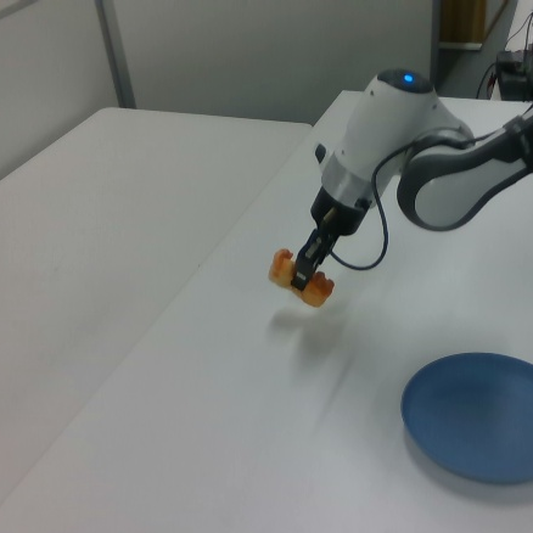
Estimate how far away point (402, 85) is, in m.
0.912
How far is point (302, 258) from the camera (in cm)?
105.0
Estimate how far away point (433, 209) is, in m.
0.890
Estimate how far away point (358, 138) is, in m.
0.951
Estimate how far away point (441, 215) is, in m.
0.894
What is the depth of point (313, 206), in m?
1.050
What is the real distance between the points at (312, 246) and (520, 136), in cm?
32.9
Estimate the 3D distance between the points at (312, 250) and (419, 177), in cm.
21.8
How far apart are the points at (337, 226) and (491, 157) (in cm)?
25.1
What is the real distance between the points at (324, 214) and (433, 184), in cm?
19.9
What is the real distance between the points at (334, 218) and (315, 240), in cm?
4.6
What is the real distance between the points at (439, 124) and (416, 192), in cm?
11.6
